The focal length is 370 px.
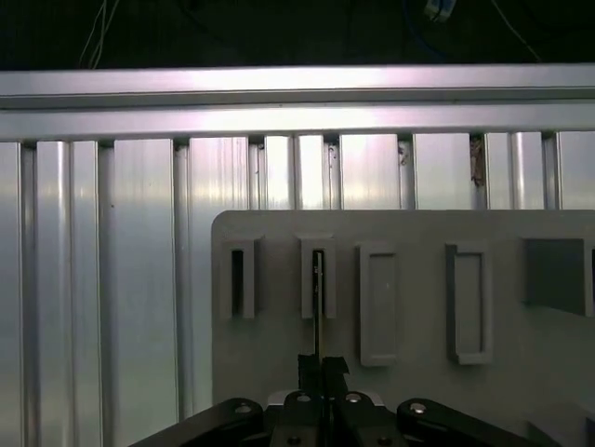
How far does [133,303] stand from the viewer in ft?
0.630

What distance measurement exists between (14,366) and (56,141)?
0.391 feet

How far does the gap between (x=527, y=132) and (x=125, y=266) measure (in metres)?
0.228

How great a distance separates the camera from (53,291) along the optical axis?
0.191m

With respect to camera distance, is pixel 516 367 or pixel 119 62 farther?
pixel 119 62

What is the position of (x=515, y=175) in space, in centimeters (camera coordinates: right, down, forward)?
(12.0, -2.9, 19.9)

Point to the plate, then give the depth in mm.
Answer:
[418, 289], 187 mm

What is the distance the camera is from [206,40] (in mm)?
1022

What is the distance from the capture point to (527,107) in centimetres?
20.0

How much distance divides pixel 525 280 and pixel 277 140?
0.488 ft

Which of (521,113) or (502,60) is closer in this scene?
(521,113)

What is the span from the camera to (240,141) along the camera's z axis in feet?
0.642

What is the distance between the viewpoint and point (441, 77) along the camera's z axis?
19.8cm

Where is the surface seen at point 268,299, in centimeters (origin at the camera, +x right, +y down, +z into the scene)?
(-1.4, 3.5, 18.6)

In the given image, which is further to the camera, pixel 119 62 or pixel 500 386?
pixel 119 62

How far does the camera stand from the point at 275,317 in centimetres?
18.6

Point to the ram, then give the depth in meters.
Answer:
[316, 304], 0.173 meters

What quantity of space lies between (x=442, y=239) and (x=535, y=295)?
0.173 feet

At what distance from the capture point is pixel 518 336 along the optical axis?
0.617ft
